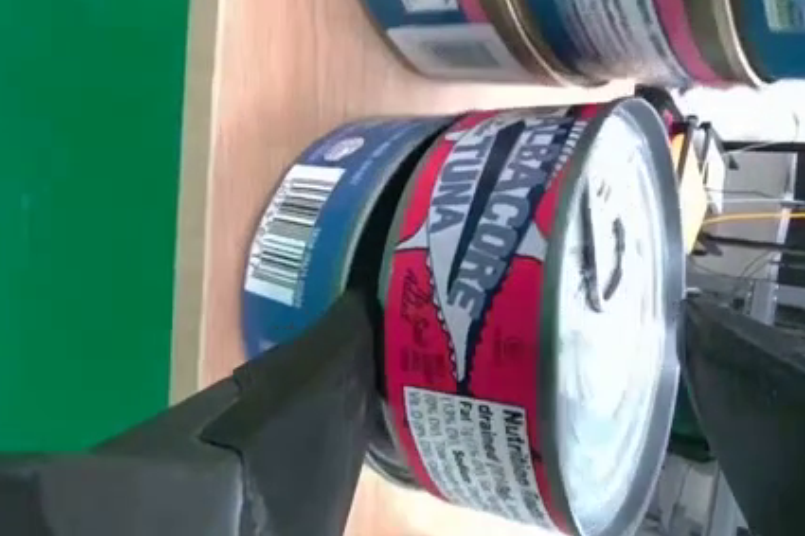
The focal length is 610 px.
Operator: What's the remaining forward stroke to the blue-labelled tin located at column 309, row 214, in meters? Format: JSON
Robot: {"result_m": 0.015}
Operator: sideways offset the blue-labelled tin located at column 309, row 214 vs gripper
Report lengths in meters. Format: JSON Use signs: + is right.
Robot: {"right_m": -0.044}
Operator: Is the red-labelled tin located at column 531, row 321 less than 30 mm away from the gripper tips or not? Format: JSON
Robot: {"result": true}
